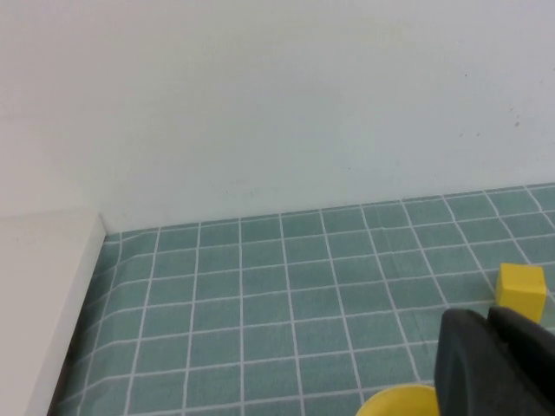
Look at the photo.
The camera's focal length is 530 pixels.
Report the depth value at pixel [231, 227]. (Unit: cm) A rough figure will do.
Somewhere near 66cm.
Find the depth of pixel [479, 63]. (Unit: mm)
Its depth is about 577mm.
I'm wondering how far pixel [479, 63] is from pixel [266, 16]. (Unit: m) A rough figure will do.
My estimate is 0.24m.
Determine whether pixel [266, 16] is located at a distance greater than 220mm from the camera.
Yes.
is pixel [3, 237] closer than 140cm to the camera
Yes.
